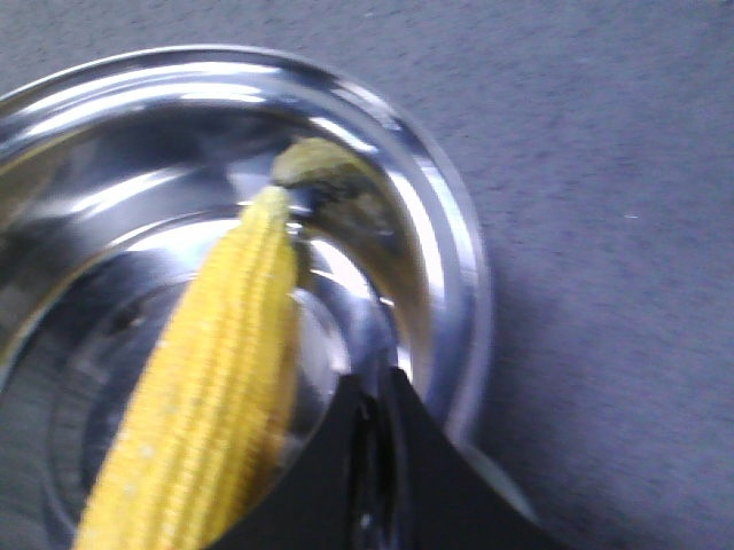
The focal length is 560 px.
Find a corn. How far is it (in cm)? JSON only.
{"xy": [192, 453], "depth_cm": 19.1}
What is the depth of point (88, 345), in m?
0.278
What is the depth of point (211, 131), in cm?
24.2
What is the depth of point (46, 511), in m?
0.253
